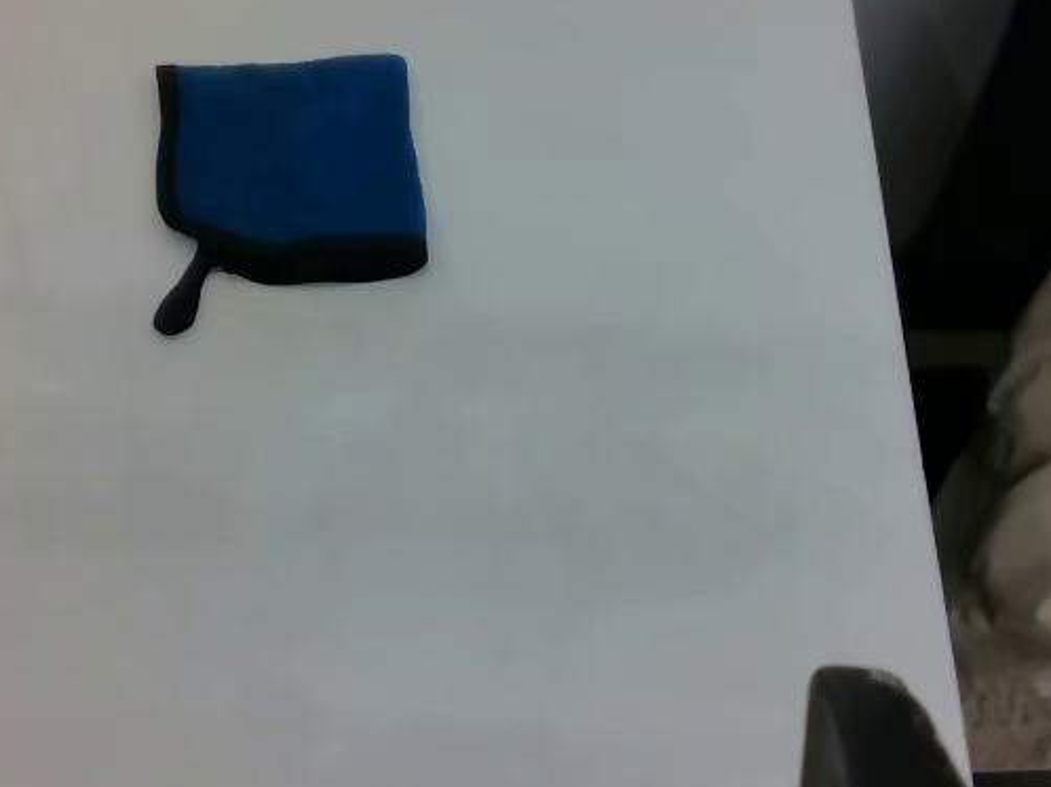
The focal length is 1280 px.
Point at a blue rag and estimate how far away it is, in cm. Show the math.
Position in the image: (288, 163)
Endpoints: (159, 200), (420, 187)
Size in the image = sqrt((420 - 159)**2 + (200 - 187)**2) = 261 px
Physical size ~ 11.3 cm
Depth = focal length * physical size / size in the image = 1280 * 11.3 / 261 = 55.4 cm
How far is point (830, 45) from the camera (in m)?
0.629
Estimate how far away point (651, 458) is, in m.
0.516
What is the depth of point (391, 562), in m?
0.488
